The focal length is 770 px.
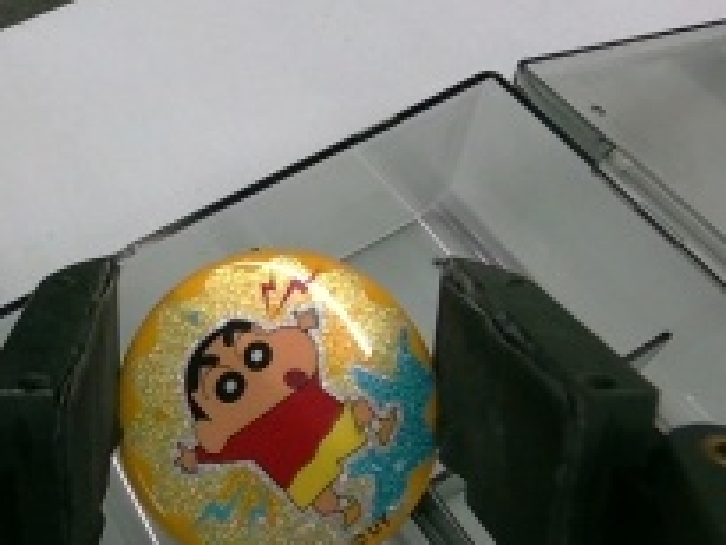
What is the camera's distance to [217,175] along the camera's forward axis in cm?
20.7

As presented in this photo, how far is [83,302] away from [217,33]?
0.17m

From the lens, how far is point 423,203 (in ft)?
0.65

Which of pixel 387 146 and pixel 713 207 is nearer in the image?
pixel 387 146

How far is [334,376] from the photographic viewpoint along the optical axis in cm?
8.8

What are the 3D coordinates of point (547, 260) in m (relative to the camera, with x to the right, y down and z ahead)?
(0.041, -0.003, 0.188)

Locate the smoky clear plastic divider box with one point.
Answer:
(557, 146)

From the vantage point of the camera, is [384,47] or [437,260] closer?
[437,260]

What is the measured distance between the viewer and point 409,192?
0.19 metres

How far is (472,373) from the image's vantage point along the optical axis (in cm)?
8.7

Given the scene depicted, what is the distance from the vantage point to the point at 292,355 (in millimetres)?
88

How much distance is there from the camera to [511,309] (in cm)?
8.6

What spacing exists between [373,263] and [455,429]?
0.10 metres

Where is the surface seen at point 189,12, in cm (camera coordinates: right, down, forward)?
(-5.5, -8.4, 24.0)

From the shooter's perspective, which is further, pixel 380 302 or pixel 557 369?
pixel 380 302

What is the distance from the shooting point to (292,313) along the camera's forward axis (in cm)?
9.0

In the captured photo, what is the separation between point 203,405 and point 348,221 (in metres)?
0.10

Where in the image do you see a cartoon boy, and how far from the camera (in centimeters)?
(278, 408), 8.5 centimeters
